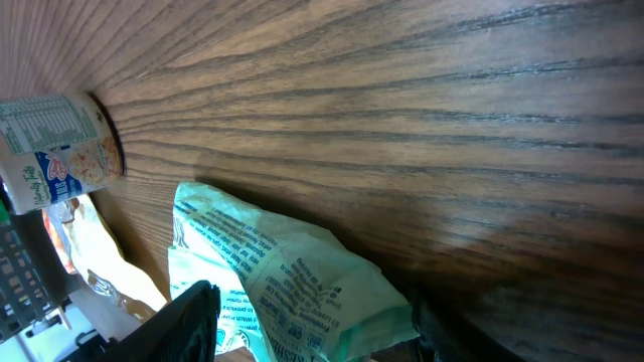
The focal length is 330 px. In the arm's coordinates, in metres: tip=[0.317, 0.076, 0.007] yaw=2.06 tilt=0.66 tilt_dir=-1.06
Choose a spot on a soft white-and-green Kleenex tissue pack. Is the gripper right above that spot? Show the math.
Soft white-and-green Kleenex tissue pack: pixel (314, 308)
Where the gripper would land: (318, 299)
Gap right in the image ~ 0.007 m
Gap up in the image ~ 0.010 m, ignoring height (the point only appears below the landing spot because of the viewpoint)
Image right, in the arm's axes = (cos(yaw), sin(yaw)) = (cos(2.06), sin(2.06)) = (-0.470, 0.883)
Image up, in the arm's axes = (-sin(yaw), cos(yaw)) = (-0.883, -0.470)
Move = gap right * image right + gap up * image up = 0.007 * (-0.470, 0.883) + 0.010 * (-0.883, -0.470) = (-0.012, 0.001) m
Target = tip + move = (0.317, 0.076) + (-0.012, 0.001) = (0.305, 0.077) m
Length of the move = sqrt((-0.012)**2 + 0.001**2) = 0.012 m
Lined up (within 0.02 m)? 0.012 < 0.02, so yes
